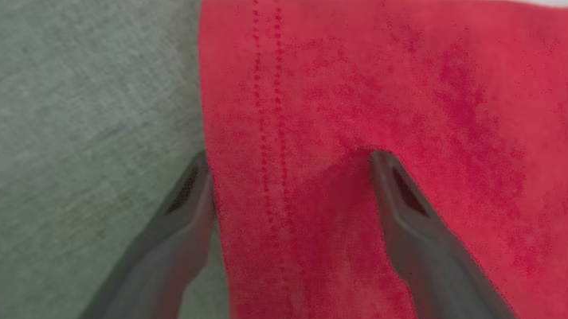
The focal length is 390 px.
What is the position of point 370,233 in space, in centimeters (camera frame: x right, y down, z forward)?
(2.4, 2.1, 11.2)

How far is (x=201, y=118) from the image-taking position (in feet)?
0.349

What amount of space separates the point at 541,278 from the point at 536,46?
0.072 metres

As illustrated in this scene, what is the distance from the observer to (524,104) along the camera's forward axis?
0.363 feet

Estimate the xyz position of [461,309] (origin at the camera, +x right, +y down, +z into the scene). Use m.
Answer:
(0.029, 0.024, 0.063)

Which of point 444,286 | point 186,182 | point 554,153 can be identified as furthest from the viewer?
point 554,153

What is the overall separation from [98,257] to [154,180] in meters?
0.025

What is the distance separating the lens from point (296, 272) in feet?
0.355

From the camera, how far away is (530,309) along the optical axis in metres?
0.119

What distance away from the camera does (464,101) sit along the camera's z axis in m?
0.110

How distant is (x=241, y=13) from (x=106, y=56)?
0.036 meters

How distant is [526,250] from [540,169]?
25mm

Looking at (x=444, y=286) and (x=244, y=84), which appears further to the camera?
(x=244, y=84)

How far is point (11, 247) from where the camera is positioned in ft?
0.345

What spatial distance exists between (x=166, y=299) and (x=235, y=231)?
0.115 ft

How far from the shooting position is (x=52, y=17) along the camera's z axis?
0.321 ft

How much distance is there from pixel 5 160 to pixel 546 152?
14.9 cm

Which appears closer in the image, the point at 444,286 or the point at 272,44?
the point at 444,286

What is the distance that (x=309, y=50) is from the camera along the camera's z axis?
10.4 centimetres

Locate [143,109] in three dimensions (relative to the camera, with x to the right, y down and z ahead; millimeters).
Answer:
(-37, -13, 104)

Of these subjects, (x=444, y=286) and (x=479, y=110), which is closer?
(x=444, y=286)

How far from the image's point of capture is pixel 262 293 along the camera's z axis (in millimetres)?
109

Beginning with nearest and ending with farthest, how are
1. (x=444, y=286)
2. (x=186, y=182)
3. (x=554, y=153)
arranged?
(x=444, y=286)
(x=186, y=182)
(x=554, y=153)
